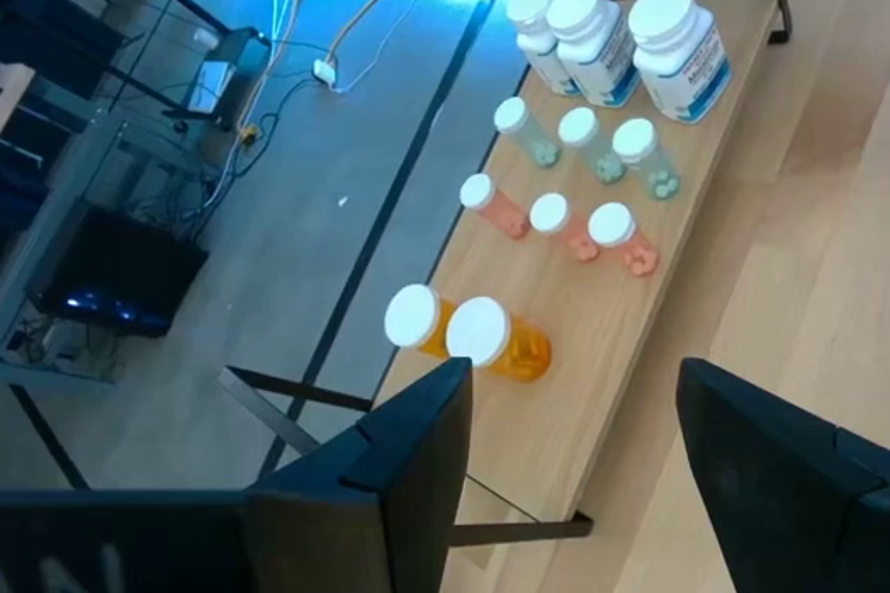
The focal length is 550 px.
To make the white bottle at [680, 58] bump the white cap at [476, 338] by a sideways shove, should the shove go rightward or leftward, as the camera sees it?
leftward
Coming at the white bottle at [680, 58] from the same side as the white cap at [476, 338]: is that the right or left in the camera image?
left
